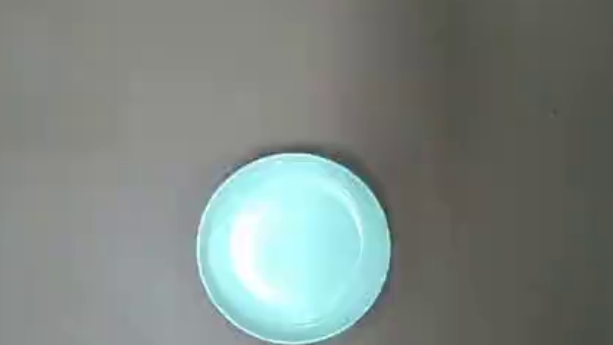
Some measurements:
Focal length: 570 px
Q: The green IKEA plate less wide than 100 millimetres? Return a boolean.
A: false
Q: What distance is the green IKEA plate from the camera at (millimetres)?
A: Close to 605 millimetres.
